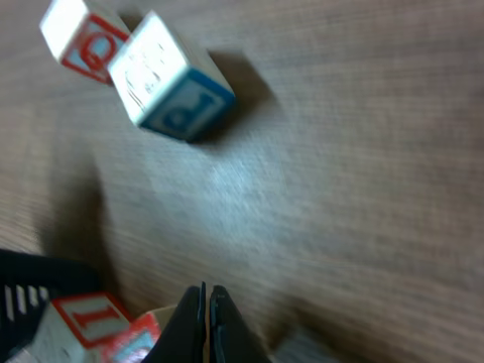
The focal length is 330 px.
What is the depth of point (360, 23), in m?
0.102
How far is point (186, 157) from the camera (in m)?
0.137
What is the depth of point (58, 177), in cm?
19.3
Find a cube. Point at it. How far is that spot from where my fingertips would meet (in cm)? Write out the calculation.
Where the fingertips would meet: at (206, 300), depth ≈ 9.5 cm
Cube: at (176, 95), depth ≈ 11.1 cm
Forward = object depth − fingertip depth = 11.1 − 9.5 = 1.6 cm
Right of the fingertips ≈ -1.0 cm
Down from the fingertips ≈ -6.4 cm
Distance = √(forward² + right² + down²) = √(1.6² + (-1.0)² + (-6.4)²) = 6.7 cm
